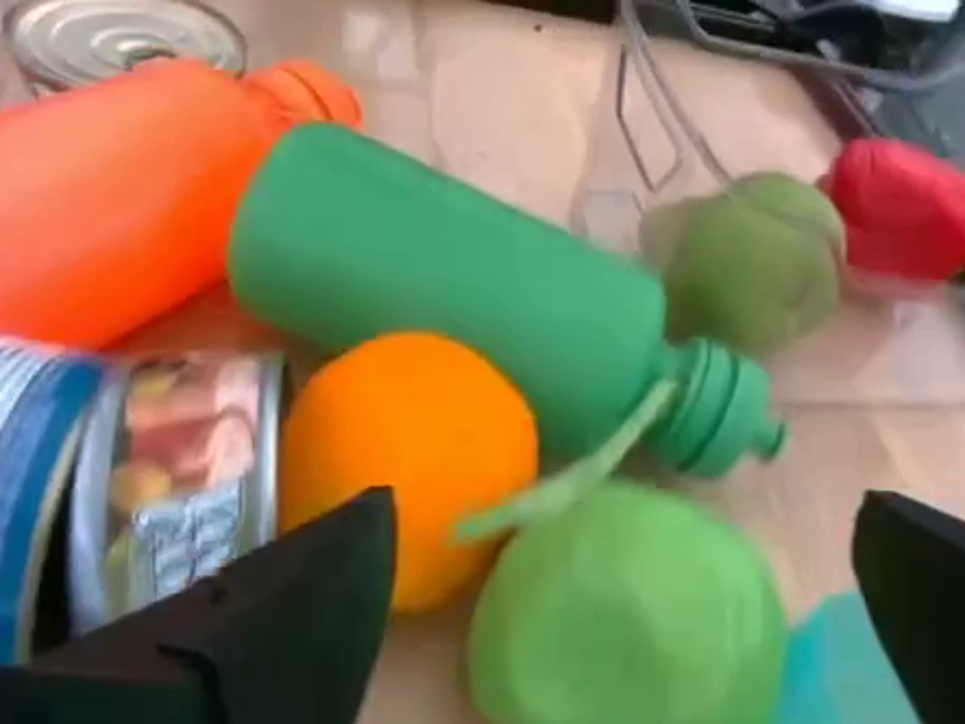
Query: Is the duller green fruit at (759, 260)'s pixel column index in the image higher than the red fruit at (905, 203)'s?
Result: no
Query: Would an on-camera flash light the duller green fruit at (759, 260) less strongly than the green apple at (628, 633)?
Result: yes
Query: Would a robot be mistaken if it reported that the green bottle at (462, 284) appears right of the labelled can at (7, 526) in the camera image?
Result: no
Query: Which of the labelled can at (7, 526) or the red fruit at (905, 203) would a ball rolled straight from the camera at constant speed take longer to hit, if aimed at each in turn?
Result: the red fruit
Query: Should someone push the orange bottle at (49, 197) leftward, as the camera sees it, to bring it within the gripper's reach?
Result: no
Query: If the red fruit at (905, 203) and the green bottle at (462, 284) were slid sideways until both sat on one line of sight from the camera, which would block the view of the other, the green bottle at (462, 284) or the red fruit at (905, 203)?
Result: the green bottle
